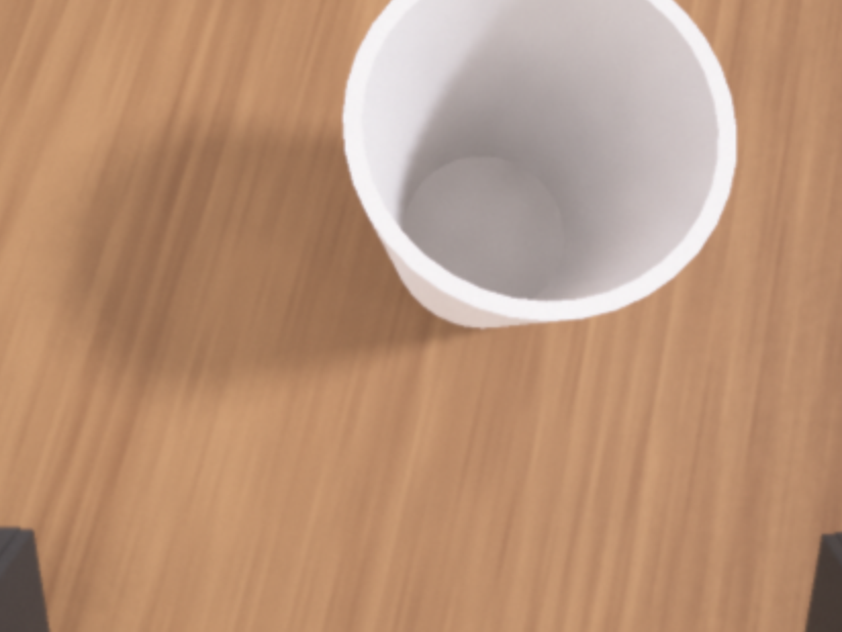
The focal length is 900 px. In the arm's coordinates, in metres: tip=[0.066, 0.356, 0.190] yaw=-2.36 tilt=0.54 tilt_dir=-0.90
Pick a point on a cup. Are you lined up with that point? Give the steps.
Cup: pixel (538, 136)
Spot straight below the gripper: (392, 513)
Error right in the image ≈ 0.034 m
Error up in the image ≈ 0.089 m
Image right, in the arm's axes = (cos(yaw), sin(yaw)) = (cos(-2.36), sin(-2.36)) = (-0.710, -0.704)
Image up, in the arm's axes = (-sin(yaw), cos(yaw)) = (0.704, -0.710)
Move = error right * image right + error up * image up = 0.034 * (-0.710, -0.704) + 0.089 * (0.704, -0.710) = (0.039, -0.087) m
Goal = tip + move = (0.066, 0.356) + (0.039, -0.087) = (0.105, 0.269) m
Length of the move = sqrt(0.039^2 + (-0.087)^2) = 0.095 m
Lined up (within 0.02 m)? 0.095 >= 0.02, so no
